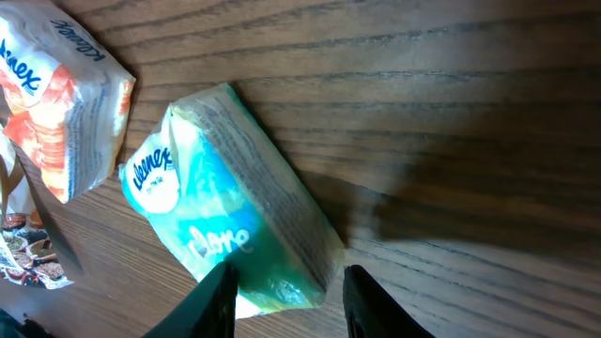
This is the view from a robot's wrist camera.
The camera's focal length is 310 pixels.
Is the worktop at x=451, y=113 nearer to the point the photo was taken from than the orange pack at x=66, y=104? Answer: yep
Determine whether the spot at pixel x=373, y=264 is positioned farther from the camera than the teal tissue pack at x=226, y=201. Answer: yep
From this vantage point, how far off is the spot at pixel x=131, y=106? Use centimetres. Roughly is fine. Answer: Depth: 14 centimetres.
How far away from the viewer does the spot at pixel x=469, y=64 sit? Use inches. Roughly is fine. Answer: It's 3 inches away.
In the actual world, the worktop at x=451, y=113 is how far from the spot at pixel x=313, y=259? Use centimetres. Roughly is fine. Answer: Looks like 6 centimetres.
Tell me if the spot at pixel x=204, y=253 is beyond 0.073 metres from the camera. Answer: yep
